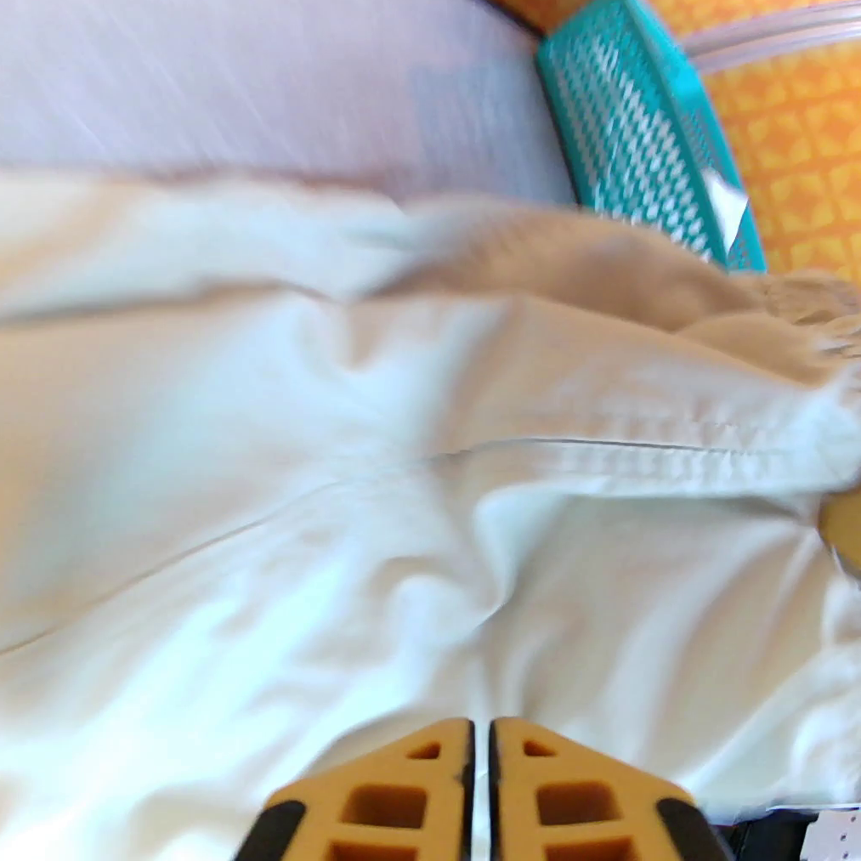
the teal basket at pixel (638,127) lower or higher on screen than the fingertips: Higher.
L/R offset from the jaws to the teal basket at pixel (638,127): Right 14.0 cm.
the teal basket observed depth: 33.7 cm.
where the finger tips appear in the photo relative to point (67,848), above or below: Above.
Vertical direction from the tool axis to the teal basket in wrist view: Up.
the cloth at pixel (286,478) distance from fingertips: 9.7 cm.
